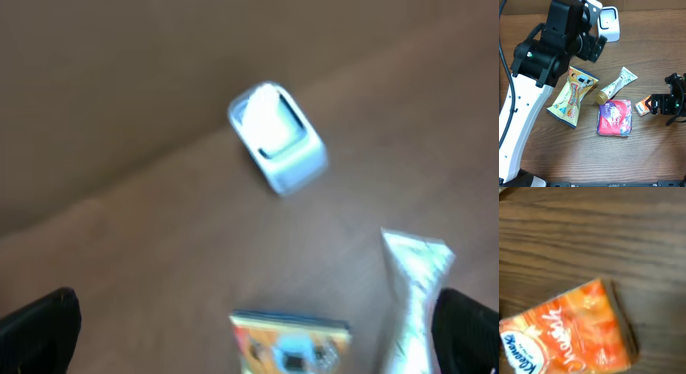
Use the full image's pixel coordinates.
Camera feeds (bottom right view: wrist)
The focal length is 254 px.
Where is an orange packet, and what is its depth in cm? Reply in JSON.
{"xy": [567, 345], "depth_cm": 14.4}
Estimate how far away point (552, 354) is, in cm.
14.8
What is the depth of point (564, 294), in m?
0.145
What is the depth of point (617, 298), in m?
0.162
